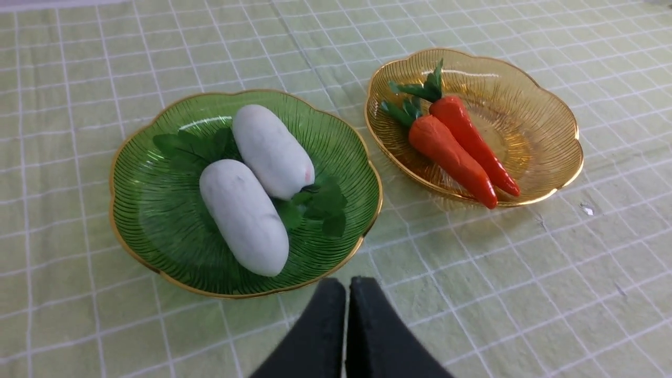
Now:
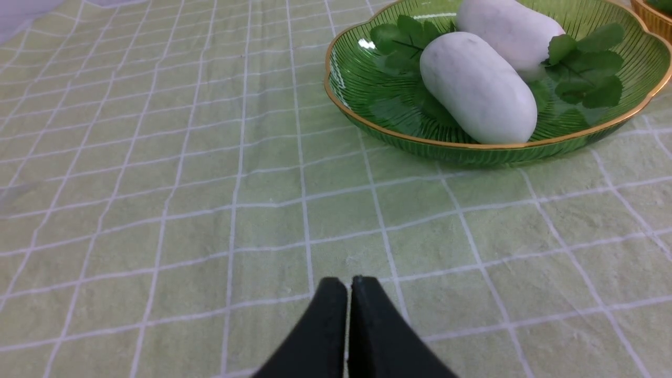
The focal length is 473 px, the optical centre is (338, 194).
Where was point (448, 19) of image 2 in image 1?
[225, 121]
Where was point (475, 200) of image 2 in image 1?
[243, 324]
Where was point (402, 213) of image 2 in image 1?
[185, 343]
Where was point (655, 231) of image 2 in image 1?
hidden
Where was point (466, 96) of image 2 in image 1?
[235, 239]
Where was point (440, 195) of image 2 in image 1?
[216, 321]
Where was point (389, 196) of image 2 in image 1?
[175, 324]
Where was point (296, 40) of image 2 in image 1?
[77, 116]
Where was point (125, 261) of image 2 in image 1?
out of view
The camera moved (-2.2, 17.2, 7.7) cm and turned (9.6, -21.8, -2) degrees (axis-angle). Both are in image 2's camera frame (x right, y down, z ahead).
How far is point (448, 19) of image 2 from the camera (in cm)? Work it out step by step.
In image 1: (225, 121)
Lens distortion: small
Corrected for the turn = (225, 121) rotated by (-9.6, 21.8, 2) degrees = (409, 202)
Disparity in y = 202 - 19 = 183 px
Pixels from centre = 202 - 194 = 8 px
Depth = (focal length * move down - pixels from centre * move ahead) / disparity = (473 * 17.2 - 8 * 7.7) / 183 = (8135.6 - 61.6) / 183 = 8074 / 183 = 44.1 cm
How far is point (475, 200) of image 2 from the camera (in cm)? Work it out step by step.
In image 1: (243, 324)
Lens distortion: small
Corrected for the turn = (243, 324) rotated by (-9.6, 21.8, 2) degrees = (419, 414)
Disparity in y = 414 - 200 = 214 px
Pixels from centre = 414 - 194 = 220 px
Depth = (focal length * move down - pixels from centre * move ahead) / disparity = (473 * 17.2 - 220 * 7.7) / 214 = (8135.6 - 1694) / 214 = 6441.6 / 214 = 30.1 cm
